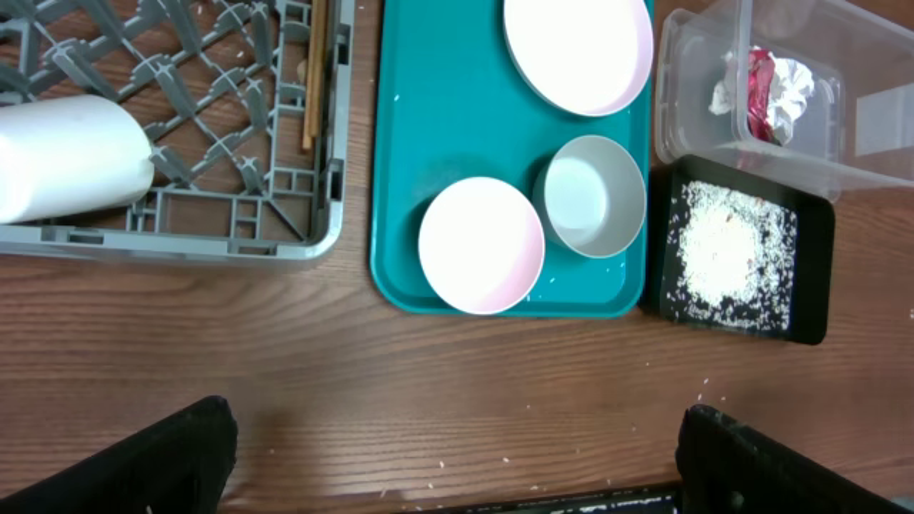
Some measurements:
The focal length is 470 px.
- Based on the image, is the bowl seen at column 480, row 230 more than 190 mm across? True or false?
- false
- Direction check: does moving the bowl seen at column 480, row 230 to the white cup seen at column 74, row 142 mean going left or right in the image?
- left
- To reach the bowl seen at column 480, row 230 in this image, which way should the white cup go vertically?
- down
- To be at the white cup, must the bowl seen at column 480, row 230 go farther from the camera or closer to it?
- closer
